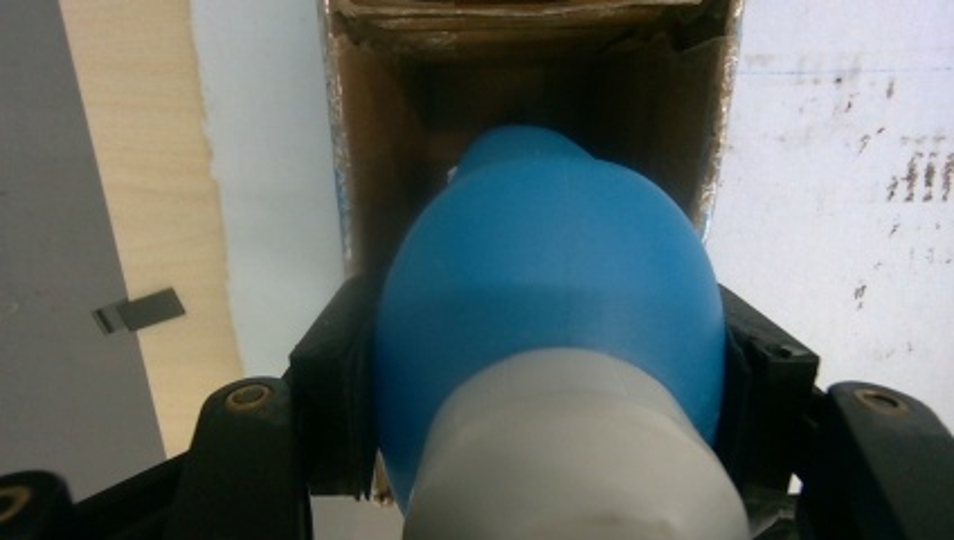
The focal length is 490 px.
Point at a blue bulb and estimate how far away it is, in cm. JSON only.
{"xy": [552, 259], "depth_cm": 7.4}
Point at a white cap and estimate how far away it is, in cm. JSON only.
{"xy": [568, 455], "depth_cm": 5.1}
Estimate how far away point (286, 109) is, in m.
0.28
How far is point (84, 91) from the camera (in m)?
0.29
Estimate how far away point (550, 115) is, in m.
0.28
